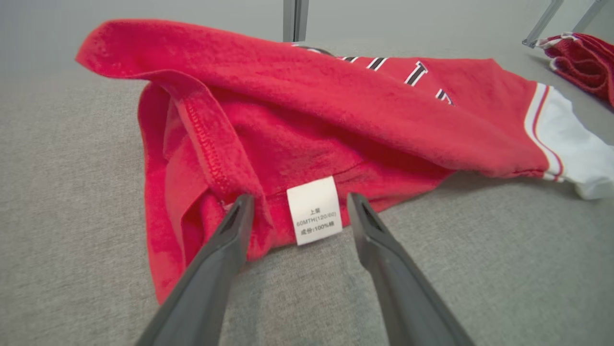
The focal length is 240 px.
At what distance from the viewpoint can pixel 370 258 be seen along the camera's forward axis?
0.258 feet

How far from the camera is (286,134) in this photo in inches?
4.44

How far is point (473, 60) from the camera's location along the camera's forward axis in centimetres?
20.7

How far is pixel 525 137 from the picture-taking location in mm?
201

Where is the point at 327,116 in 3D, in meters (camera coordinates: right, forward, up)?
(0.010, 0.113, 0.031)

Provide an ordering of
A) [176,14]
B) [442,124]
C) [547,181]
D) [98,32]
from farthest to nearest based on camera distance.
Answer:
1. [176,14]
2. [547,181]
3. [442,124]
4. [98,32]

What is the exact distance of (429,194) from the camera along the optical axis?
16.5 cm

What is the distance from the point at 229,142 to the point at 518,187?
21.8cm

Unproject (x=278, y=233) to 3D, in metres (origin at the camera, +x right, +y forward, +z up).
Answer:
(-0.015, 0.122, -0.027)

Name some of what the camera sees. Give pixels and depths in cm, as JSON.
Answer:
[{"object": "garment", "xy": [307, 110], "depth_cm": 11.2}, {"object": "white care label", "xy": [314, 209], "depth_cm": 11.8}]

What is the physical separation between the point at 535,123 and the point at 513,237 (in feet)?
0.422

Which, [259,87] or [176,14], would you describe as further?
[176,14]

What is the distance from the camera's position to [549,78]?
33.8 cm

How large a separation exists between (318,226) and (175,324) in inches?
2.99

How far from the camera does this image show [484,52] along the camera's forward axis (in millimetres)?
368

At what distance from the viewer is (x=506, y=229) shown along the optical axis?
15.7 cm

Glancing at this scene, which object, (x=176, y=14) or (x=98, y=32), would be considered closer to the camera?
(x=98, y=32)

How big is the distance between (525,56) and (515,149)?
1.265 feet
